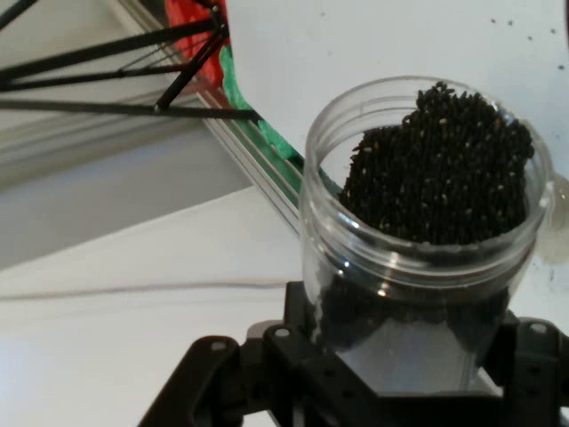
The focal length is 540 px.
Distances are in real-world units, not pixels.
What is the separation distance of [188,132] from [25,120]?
1.000 feet

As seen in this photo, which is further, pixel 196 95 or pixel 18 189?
pixel 196 95

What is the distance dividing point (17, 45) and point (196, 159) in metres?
0.725

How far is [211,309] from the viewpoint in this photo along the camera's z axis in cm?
75.9

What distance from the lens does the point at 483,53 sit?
363 millimetres

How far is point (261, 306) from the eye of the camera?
2.499 feet

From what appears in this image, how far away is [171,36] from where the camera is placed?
0.858m

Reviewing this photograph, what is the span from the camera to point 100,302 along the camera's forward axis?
0.768 meters

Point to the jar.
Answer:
[418,232]

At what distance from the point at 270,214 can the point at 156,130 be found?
13.55 inches

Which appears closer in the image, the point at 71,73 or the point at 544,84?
the point at 544,84

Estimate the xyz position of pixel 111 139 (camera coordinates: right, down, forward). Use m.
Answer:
(-0.341, -0.146, 1.062)

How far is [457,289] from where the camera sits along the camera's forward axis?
130 mm

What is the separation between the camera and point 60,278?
80.0 centimetres

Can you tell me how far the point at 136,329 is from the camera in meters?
0.733

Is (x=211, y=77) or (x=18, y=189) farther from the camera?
(x=211, y=77)

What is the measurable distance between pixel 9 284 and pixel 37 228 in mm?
120

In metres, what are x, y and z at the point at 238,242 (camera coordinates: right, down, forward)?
(-0.074, 0.046, 0.855)
